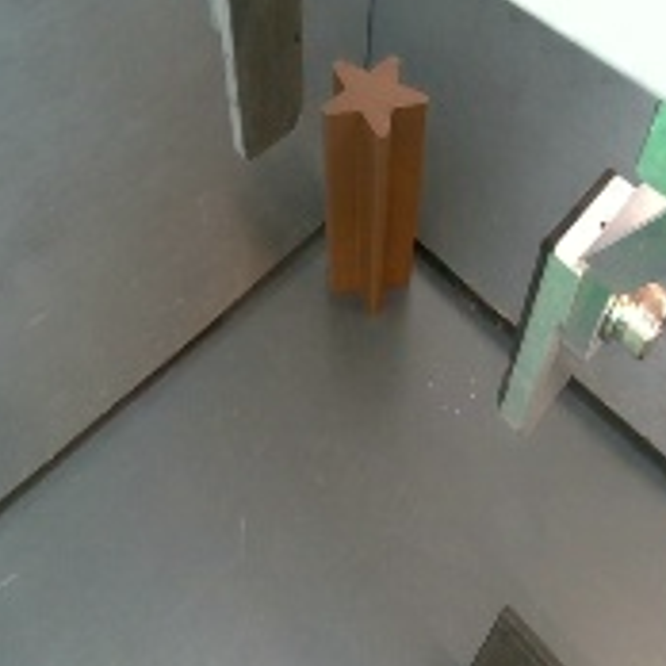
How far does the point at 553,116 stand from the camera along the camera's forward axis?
0.347 meters

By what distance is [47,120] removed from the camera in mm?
317

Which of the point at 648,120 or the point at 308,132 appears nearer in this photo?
the point at 648,120

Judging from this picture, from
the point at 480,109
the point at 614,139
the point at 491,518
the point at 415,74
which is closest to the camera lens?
the point at 491,518

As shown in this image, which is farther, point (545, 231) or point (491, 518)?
point (545, 231)

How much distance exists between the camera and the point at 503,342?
36.0 cm

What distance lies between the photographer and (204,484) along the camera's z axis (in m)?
0.318

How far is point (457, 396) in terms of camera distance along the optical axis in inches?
13.47

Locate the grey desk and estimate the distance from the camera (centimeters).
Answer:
[139, 602], 28.8 centimeters

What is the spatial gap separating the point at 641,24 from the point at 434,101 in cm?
32.8

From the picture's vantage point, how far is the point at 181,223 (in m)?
0.352

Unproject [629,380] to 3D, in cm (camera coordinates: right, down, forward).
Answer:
(16.0, 1.9, 31.7)

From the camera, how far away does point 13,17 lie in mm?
309

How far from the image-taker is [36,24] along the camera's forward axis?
0.314m

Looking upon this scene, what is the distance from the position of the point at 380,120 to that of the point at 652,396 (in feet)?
0.587

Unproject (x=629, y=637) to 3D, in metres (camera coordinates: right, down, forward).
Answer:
(0.140, 0.108, 0.275)

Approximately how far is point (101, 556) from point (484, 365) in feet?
0.734

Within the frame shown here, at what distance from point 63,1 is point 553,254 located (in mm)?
306
